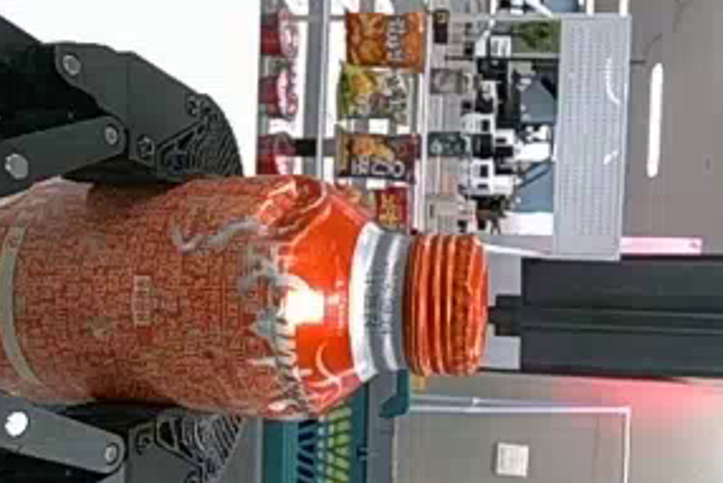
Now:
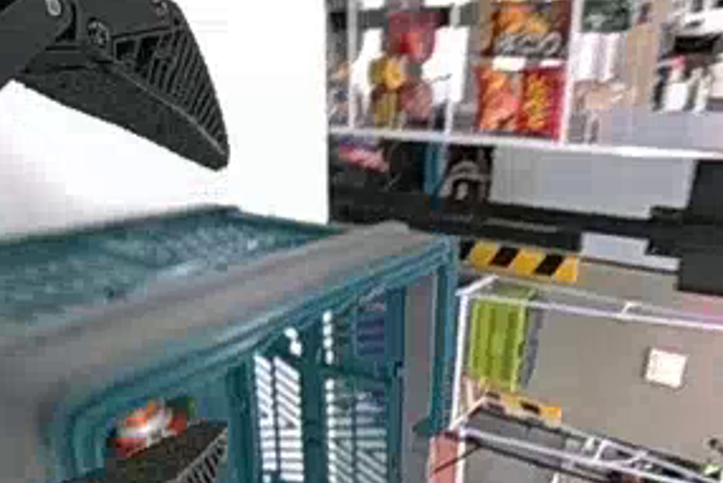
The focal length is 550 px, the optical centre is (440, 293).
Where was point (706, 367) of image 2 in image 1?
[546, 453]
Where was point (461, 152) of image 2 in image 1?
hidden
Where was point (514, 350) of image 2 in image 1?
hidden
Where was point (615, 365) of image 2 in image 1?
[468, 463]
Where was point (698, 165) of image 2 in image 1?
[524, 262]
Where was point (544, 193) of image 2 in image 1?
hidden
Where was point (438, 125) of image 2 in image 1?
hidden
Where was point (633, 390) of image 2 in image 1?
out of view
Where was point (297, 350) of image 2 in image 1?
hidden
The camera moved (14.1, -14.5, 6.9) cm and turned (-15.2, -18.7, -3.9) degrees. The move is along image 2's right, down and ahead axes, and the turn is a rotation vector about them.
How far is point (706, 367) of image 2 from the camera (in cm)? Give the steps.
Match in image 1: (546, 453)
Lens distortion: small
Corrected for the turn = (546, 453) rotated by (15.2, 18.7, 3.9) degrees = (736, 325)
Disparity in y = 325 - 367 = -42 px
Pixels from centre = 325 - 293 = 32 px
Depth = (focal length · move down - pixels from centre · move ahead) / disparity = (550 · (-14.5) - 32 · 6.9) / (-42) = (-7975 - 220.8) / (-42) = -8195.8 / (-42) = 195.1 cm
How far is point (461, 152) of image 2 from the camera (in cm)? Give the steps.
Match in image 1: hidden, so can't triangulate
Depth by eye ≈ 204.3 cm
